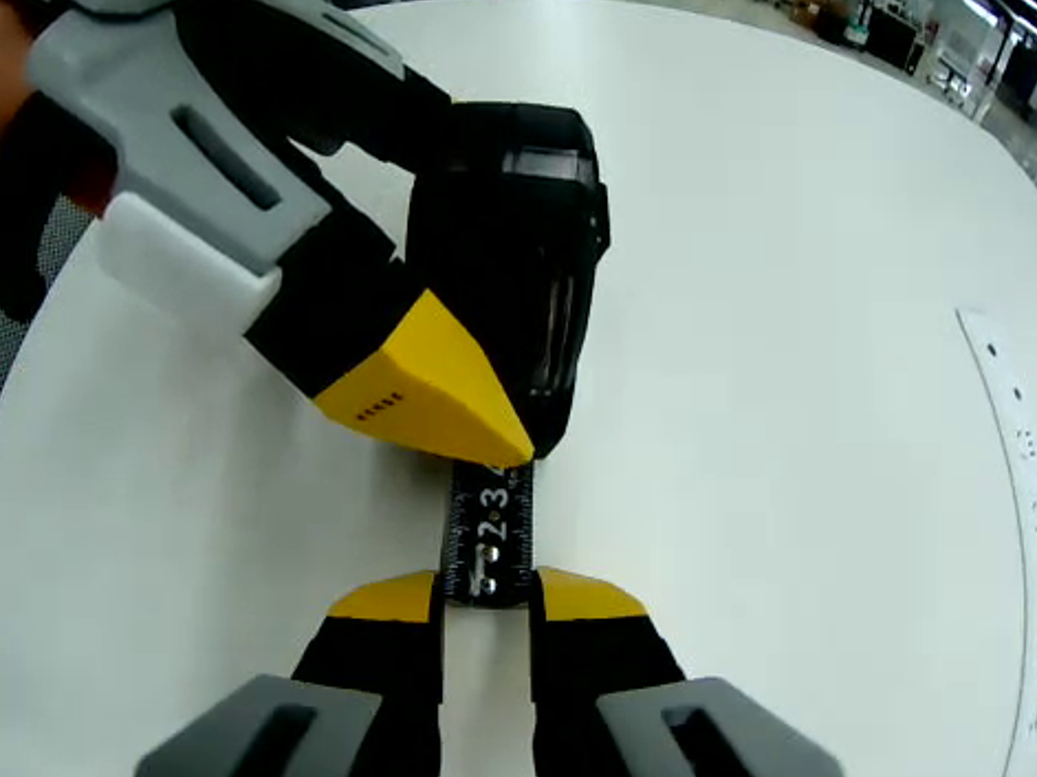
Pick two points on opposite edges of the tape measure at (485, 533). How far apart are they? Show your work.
Physical size ≈ 2.3 cm
Opposite edges: (446, 533), (532, 535)
Apparent size = √((532 - 446)² + (535 - 533)²) = 86 px
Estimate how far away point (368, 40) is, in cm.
12.3
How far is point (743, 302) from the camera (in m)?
0.176
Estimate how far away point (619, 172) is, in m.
0.223
